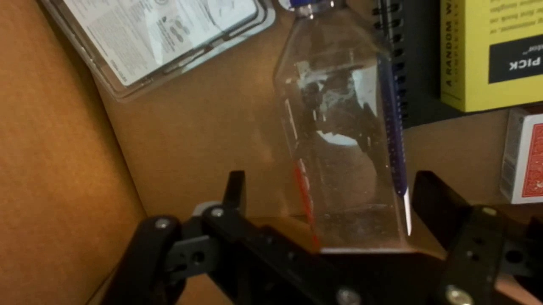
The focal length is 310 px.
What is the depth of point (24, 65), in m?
0.182
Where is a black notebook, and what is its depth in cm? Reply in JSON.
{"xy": [408, 18], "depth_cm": 18.0}
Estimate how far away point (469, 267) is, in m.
0.080
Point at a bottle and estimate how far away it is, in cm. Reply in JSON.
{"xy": [332, 77], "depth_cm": 15.1}
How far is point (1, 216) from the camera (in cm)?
16.1
